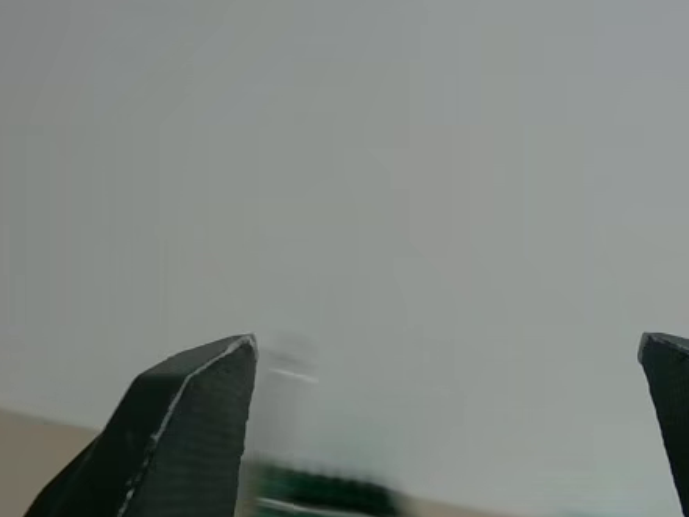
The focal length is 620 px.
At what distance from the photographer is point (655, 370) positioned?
0.093m

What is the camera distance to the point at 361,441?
66.6 centimetres

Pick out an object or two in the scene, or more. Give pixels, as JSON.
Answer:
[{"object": "green holder", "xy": [332, 511]}]

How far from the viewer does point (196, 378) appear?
77 millimetres

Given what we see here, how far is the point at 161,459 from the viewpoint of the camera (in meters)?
0.065

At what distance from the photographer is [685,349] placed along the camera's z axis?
0.084 meters

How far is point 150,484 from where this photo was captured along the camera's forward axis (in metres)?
0.063
